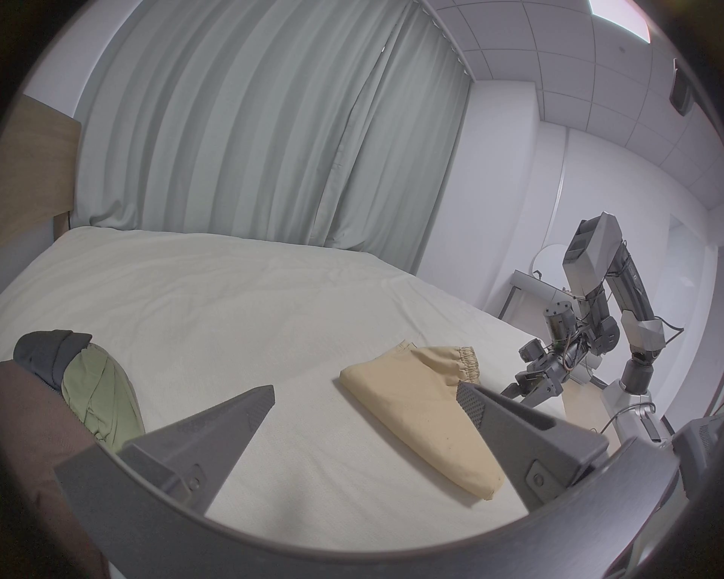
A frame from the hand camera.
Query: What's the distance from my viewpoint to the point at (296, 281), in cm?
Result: 61.1 cm.
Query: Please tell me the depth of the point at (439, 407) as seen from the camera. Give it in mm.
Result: 239 mm.
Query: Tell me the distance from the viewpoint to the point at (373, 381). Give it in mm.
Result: 264 mm.
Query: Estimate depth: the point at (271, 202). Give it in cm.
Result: 98.0 cm.
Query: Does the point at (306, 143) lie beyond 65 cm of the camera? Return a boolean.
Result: True
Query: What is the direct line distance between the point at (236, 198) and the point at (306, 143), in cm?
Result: 50.6 cm.
